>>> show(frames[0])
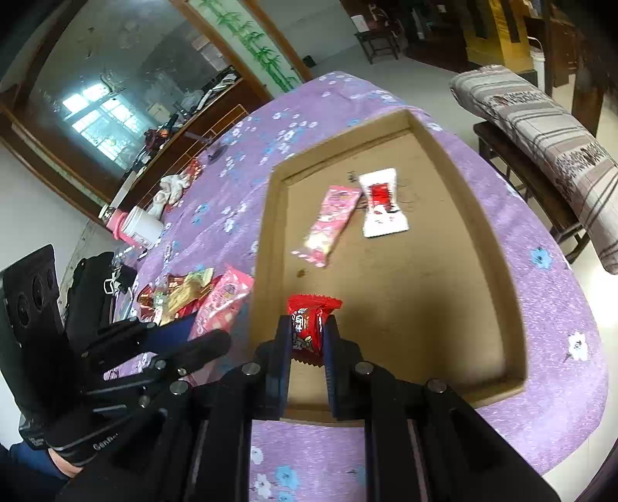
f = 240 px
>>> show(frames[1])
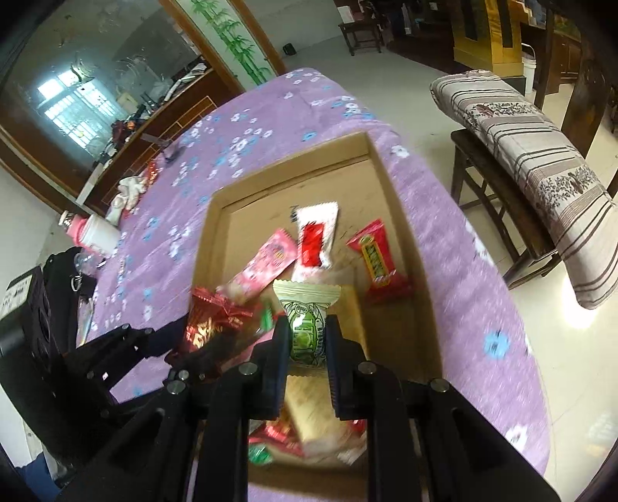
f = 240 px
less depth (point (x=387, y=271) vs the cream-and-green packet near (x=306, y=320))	The cream-and-green packet near (x=306, y=320).
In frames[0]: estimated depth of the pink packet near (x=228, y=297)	14 centimeters.
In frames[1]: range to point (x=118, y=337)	14 centimeters.
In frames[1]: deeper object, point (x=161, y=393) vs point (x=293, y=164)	Point (x=293, y=164).
